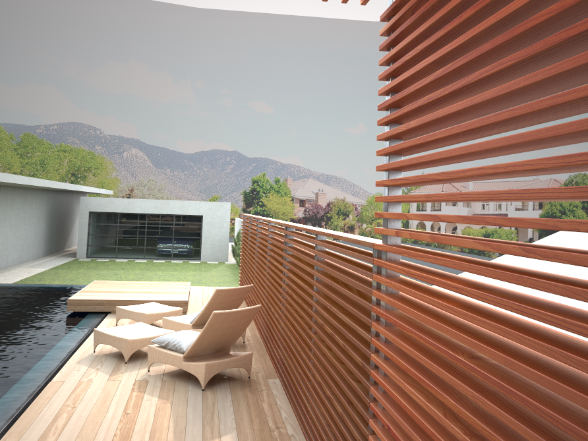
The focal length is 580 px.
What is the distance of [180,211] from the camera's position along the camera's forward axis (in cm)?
2735

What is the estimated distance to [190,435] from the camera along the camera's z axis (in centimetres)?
507

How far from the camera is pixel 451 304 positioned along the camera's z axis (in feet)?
7.42

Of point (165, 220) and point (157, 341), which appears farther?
point (165, 220)

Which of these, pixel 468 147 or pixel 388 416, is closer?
pixel 468 147

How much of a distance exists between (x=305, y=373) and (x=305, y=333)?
13.6 inches

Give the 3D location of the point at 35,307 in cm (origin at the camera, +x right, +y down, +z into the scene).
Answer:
(-458, 153, 1060)

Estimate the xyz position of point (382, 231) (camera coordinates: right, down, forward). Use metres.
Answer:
(0.47, 0.05, 3.09)

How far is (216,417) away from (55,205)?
997 inches

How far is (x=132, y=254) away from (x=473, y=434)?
1037 inches

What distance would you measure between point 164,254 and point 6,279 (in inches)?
367

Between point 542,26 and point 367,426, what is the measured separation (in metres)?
2.46

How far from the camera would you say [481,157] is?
87.7 inches

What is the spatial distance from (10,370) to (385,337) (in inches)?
206

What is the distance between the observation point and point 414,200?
8.65 ft

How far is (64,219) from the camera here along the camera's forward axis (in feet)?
100

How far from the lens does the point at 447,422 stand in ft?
7.43

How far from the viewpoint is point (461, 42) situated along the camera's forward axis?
2.16m

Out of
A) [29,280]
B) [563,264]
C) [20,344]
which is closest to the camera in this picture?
[20,344]

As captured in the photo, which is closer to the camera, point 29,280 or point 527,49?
point 527,49

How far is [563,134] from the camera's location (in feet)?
5.04

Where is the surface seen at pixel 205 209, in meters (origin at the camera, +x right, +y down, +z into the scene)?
(-4.16, -0.51, 27.51)

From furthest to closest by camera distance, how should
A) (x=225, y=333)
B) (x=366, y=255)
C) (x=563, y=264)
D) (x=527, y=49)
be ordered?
(x=563, y=264) → (x=225, y=333) → (x=366, y=255) → (x=527, y=49)
